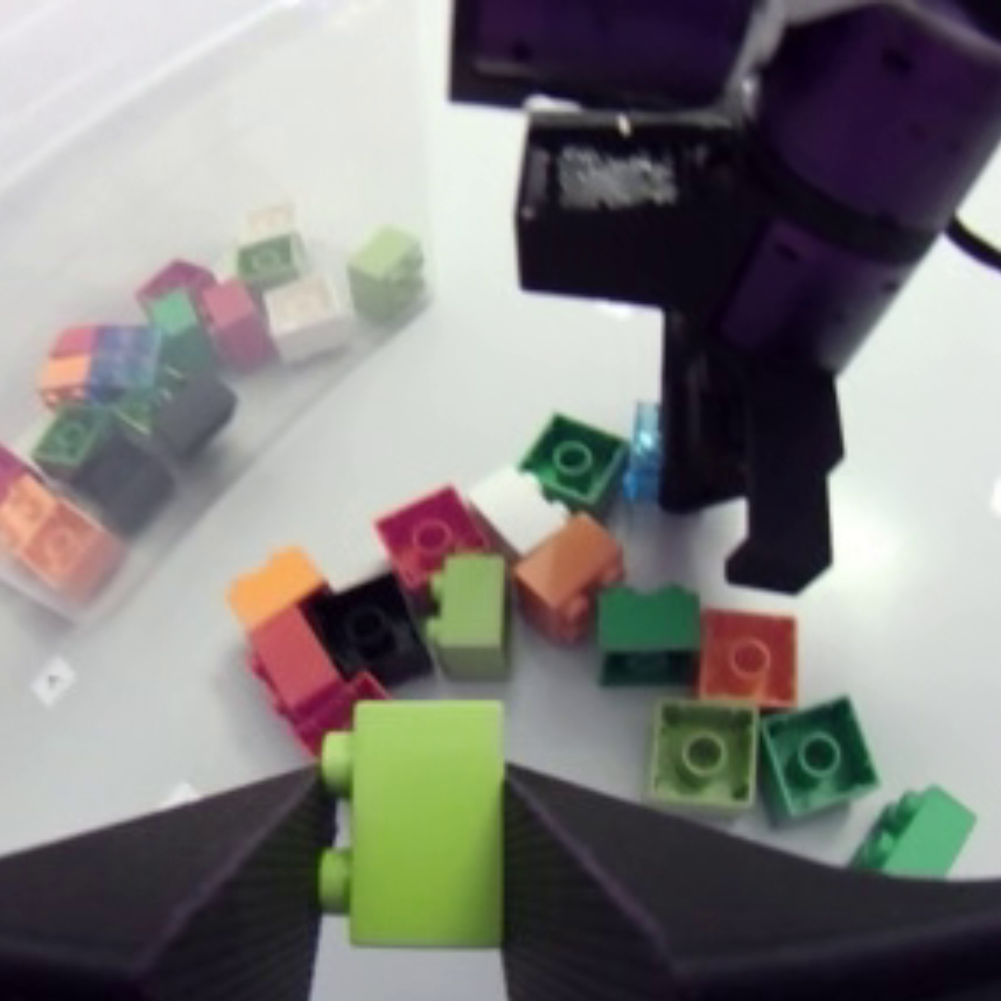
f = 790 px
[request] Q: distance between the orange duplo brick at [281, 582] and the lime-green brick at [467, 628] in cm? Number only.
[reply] 6.6
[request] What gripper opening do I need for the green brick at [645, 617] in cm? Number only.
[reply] 3.1
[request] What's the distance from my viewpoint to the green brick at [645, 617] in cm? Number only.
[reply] 23.2
